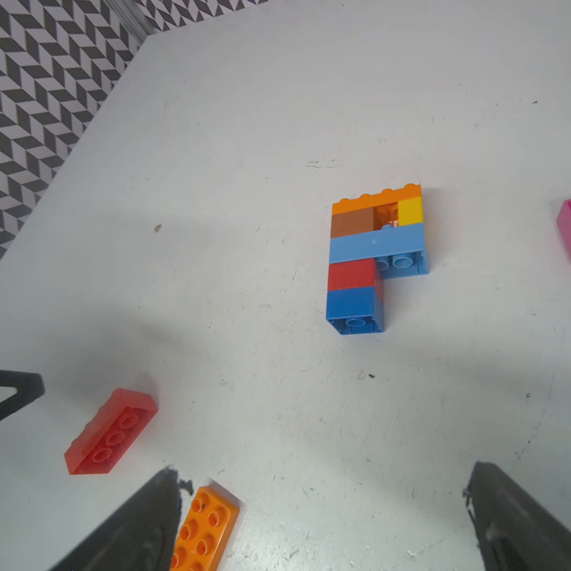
Judging by eye, the red oblong brick @ x=111, y=431 is 25 cm from the camera.
Lining my fingers up with the red oblong brick @ x=111, y=431 takes a sideways move of 16 cm left.
